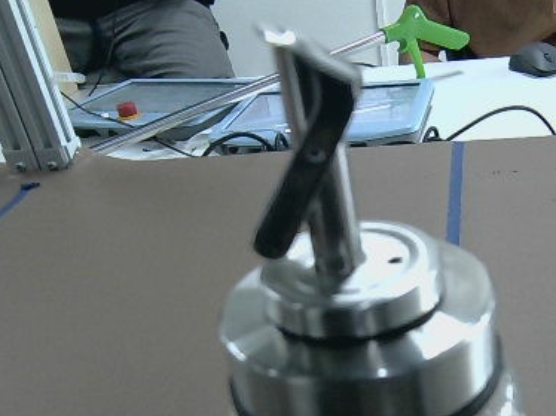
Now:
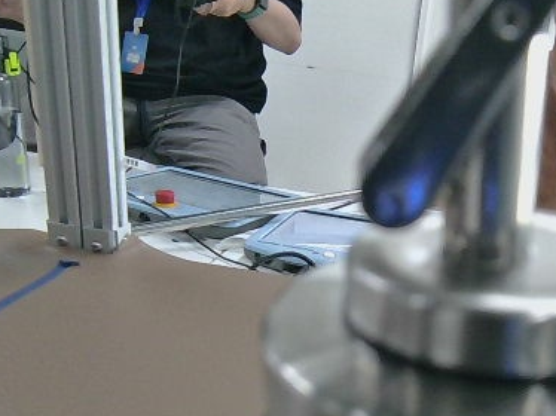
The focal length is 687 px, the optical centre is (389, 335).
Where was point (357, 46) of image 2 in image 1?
out of view
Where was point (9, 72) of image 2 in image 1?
out of view
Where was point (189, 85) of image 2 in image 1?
out of view
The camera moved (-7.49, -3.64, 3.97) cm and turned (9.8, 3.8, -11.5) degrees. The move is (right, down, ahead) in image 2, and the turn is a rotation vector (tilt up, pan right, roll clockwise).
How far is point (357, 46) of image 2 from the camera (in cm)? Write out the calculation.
Match in image 1: out of view, so can't triangulate
Depth ≈ 232.5 cm
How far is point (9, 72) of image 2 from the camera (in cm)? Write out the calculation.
Match in image 1: out of view, so can't triangulate
Depth ≈ 102.2 cm
